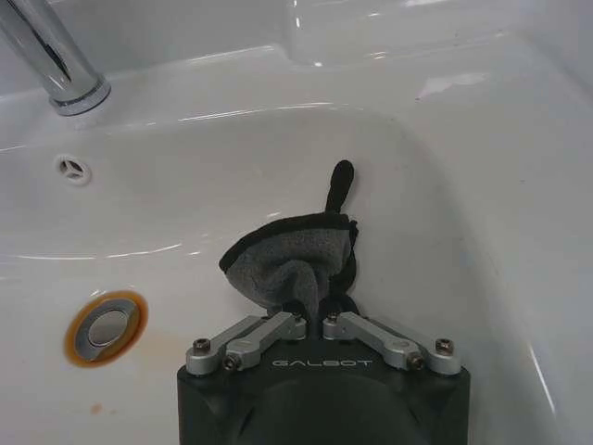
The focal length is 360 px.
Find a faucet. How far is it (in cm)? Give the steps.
Location: (35, 32)
Opposite edges: (30, 66), (70, 36)
Size in pixels = sqrt((70 - 30)^2 + (66 - 36)^2) = 50 px
Physical size: about 3.9 cm
Depth = focal length * physical size / size in pixels = 360 * 3.9 / 50 = 28.1 cm
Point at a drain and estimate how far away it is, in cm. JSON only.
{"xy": [109, 324], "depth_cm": 31.3}
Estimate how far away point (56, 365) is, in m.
0.297
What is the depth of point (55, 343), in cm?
31.1
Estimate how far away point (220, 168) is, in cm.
28.7
